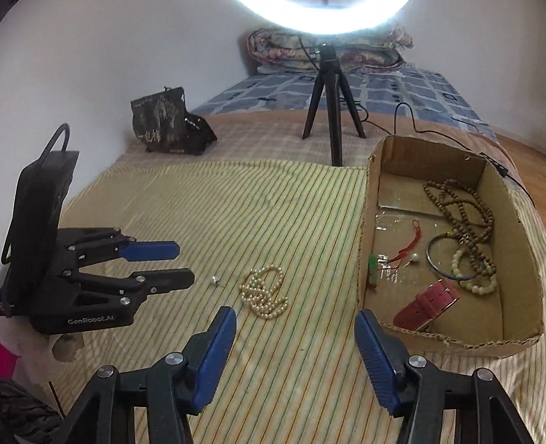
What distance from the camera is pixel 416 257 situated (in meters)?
0.221

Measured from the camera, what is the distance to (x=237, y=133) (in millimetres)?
525

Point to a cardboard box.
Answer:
(530, 272)

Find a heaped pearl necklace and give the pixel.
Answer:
[264, 293]

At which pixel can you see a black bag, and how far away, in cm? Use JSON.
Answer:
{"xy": [166, 124], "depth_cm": 47.2}

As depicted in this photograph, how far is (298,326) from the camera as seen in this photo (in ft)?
0.668

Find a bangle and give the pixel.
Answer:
(441, 262)

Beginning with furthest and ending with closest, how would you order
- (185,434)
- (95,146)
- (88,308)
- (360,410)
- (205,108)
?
1. (205,108)
2. (95,146)
3. (360,410)
4. (88,308)
5. (185,434)

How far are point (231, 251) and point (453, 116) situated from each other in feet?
2.359

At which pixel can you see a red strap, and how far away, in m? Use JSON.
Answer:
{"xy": [427, 307], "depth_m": 0.134}

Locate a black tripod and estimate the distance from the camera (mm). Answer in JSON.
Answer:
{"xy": [333, 99], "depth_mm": 334}

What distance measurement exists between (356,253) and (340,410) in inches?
6.20

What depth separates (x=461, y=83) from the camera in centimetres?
104.0

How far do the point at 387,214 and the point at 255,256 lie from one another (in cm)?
16.3

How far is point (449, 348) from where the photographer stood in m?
0.127

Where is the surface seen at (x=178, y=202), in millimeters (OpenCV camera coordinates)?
(-151, -32, 374)

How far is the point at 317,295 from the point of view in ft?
0.730

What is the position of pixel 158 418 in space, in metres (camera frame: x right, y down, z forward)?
(-0.032, 0.050, 0.044)

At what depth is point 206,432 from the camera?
14.6 centimetres

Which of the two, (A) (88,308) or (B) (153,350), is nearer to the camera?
(A) (88,308)

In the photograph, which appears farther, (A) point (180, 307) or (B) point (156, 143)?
(B) point (156, 143)

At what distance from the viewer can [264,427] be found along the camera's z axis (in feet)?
0.477

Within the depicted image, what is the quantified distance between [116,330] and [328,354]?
0.240 m
